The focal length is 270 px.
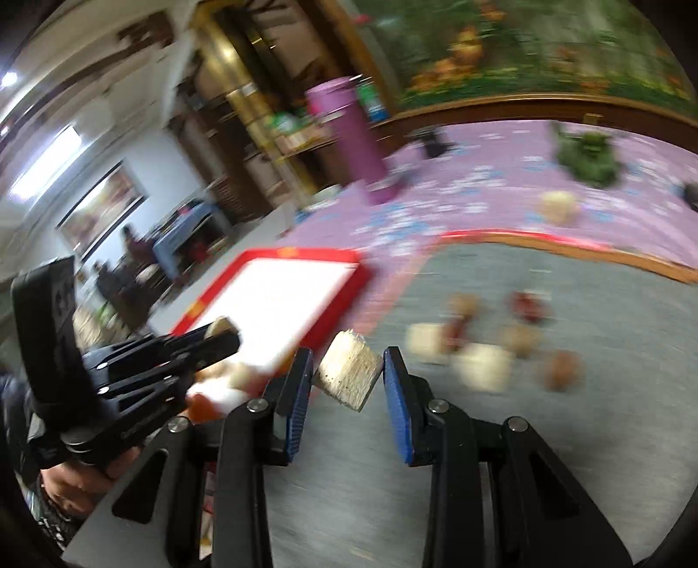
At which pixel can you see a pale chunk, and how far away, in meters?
(349,376), 0.115 meters

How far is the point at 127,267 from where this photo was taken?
9.499 feet

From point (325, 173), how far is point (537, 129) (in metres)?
2.022

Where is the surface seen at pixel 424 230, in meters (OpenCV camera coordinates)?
(0.097, -0.072, 0.319)

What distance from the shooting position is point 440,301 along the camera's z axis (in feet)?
0.719

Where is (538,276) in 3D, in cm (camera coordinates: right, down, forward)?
(16.1, -1.0, 18.3)

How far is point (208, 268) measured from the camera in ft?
10.756

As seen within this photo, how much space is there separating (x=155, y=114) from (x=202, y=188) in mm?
1884

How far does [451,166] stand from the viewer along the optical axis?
0.422 meters

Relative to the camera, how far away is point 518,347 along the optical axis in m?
0.142

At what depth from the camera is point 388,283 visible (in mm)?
277

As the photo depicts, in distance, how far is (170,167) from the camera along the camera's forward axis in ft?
12.748

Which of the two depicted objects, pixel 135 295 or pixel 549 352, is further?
pixel 135 295

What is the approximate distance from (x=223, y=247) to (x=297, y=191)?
198.8cm

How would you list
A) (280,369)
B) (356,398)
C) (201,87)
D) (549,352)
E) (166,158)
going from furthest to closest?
(166,158) → (201,87) → (280,369) → (549,352) → (356,398)

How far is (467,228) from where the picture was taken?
0.281 m

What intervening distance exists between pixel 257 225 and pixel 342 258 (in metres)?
3.629

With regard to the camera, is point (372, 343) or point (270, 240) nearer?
point (372, 343)
